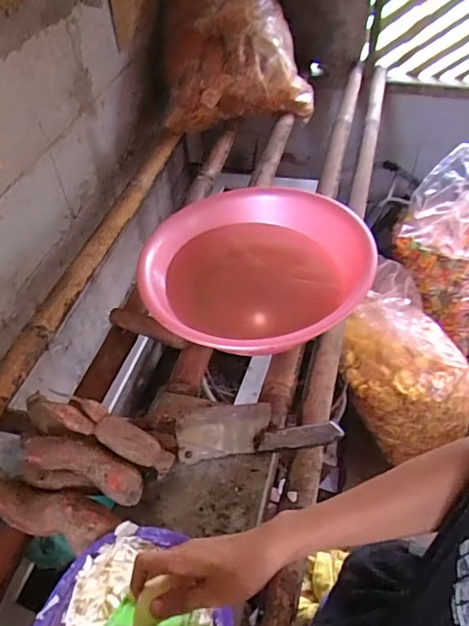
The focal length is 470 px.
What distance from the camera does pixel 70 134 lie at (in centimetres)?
110.4

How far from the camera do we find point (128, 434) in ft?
2.105

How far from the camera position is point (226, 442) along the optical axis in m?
0.704

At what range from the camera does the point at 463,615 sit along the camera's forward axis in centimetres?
29.2

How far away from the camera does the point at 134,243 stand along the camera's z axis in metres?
1.557

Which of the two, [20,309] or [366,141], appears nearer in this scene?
[20,309]

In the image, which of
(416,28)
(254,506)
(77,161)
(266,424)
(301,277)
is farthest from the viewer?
(416,28)

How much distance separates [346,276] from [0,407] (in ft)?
2.292

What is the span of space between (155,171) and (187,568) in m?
1.055

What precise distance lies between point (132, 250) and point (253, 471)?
1.035m

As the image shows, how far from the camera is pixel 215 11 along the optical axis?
127.7 centimetres

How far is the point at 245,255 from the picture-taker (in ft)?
3.270

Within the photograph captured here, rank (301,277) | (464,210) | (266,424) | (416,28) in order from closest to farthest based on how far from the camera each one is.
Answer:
(266,424), (301,277), (464,210), (416,28)

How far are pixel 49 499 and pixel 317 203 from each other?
0.698 meters

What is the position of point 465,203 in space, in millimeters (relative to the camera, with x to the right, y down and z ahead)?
(717, -341, 1479)

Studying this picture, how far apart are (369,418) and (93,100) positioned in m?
1.216

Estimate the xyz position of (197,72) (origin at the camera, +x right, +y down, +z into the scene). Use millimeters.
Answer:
(-97, -627, 1238)

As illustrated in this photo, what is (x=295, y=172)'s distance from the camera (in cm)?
206.2

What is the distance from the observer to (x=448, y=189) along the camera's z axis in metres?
1.503

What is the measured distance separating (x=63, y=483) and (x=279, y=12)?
4.123ft

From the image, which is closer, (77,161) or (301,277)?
(301,277)

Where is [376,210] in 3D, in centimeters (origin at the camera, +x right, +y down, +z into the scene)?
(52.1, -37.5, 174.0)

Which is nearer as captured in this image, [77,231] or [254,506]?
[254,506]
